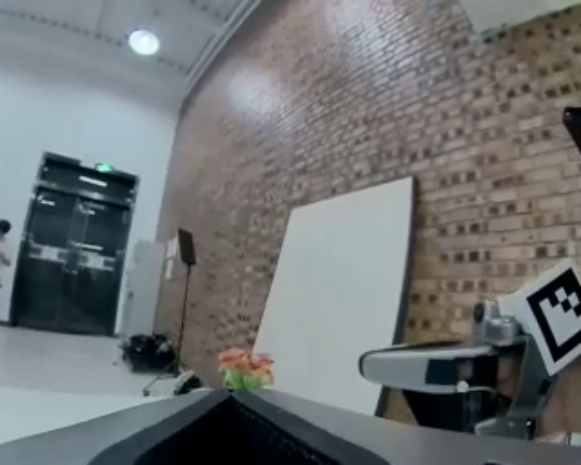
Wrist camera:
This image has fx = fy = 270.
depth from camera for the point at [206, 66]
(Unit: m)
approx. 5.05 metres
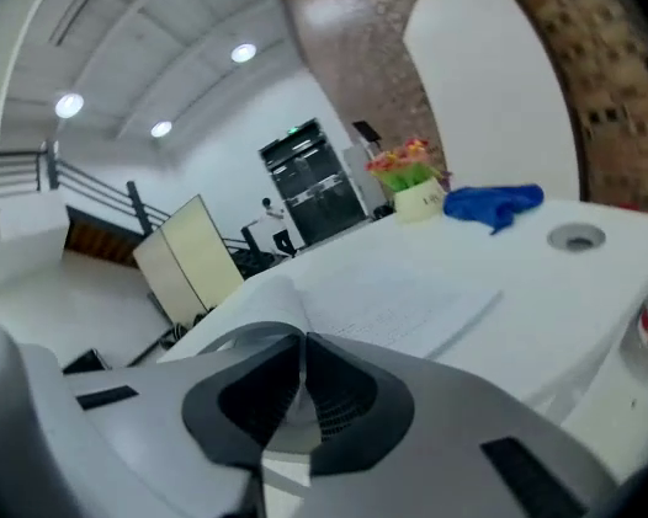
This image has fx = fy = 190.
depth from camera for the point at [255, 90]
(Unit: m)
approx. 4.08 metres
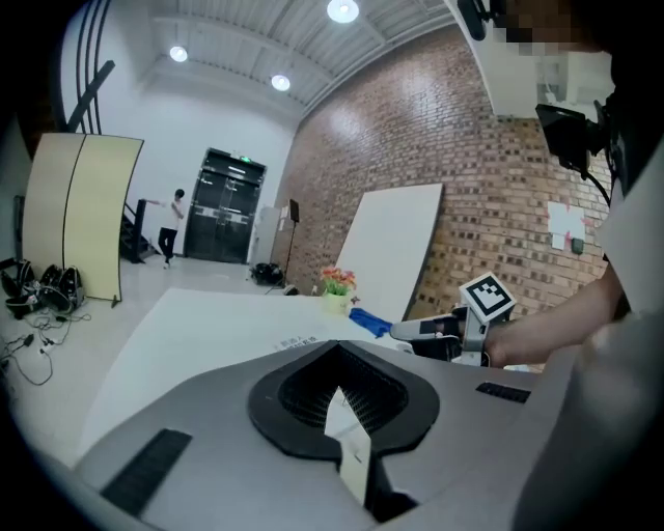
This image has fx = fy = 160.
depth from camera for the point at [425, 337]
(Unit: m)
approx. 0.20 metres
